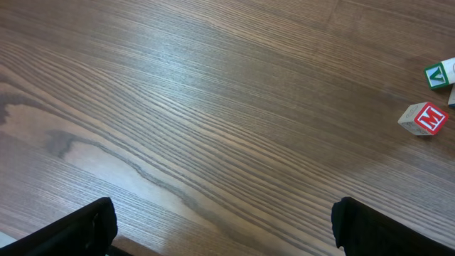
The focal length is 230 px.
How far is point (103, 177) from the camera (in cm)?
34.5
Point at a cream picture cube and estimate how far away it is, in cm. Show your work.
Pixel: (422, 120)
Endpoints: (413, 133), (433, 104)
Size in the image = √((433 - 413)² + (133 - 104)²) = 35 px
Real size ≈ 4.1 cm
Distance = focal length · real size / size in the image = 230 · 4.1 / 35 = 26.9 cm
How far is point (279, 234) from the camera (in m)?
0.315
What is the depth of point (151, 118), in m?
0.343
